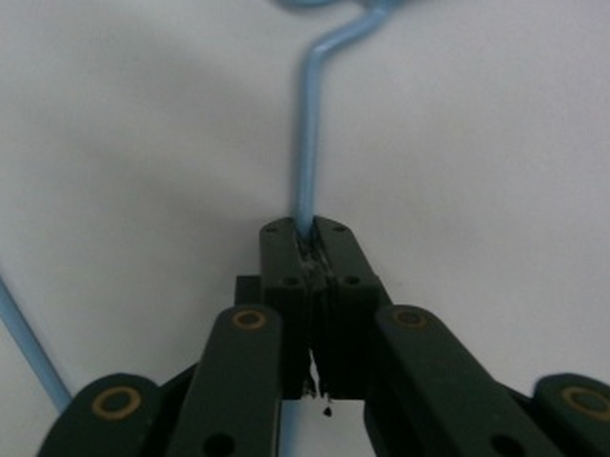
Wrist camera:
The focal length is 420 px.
Query: Work out how far the spot at pixel [101, 37] is from the camera's viewpoint. Answer in centimeters.
Result: 8.9 centimeters
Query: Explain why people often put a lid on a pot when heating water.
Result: A lid traps heat and steam, so the water boils faster.
Query: I'd like the distance from the camera to the white sheet at [532, 143]. Answer in centimeters.
Result: 10.3 centimeters
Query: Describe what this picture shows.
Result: A dark robotic gripper is holding a thin light-blue rod or cable over a plain whitish surface.
Query: Depth of the spot at pixel [46, 259] from the viewer in centimeters?
Result: 10.4 centimeters
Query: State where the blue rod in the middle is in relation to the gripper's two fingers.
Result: It is between the tips of the two fingers.
Query: The spot at pixel [351, 423] from the white sheet at [532, 143], distance in centimeters?
Result: 9.1 centimeters
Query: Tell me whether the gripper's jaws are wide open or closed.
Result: Closed around the blue rod
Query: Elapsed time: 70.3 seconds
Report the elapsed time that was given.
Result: 70.3 seconds
